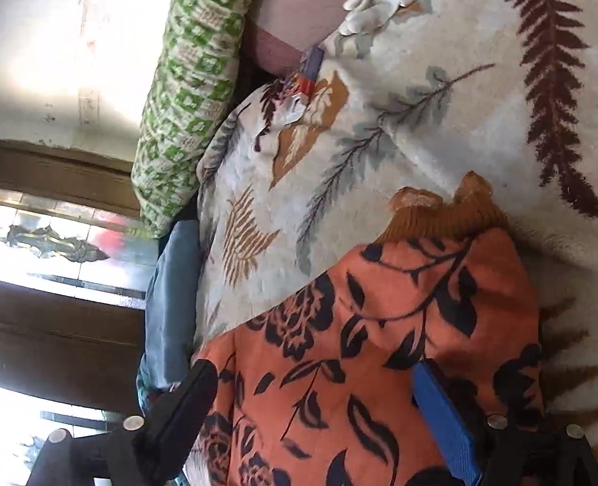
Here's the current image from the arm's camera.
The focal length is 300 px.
**Is an orange ribbed cuff in the frame? Return a boolean.**
True

**Is the blanket at (475, 100) in front of the spot at (479, 237), as seen from the camera? Return a boolean.**
False

**depth of the garment at (355, 374)**
Approx. 4.5 in.

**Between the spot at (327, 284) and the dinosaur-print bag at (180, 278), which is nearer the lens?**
Not found.

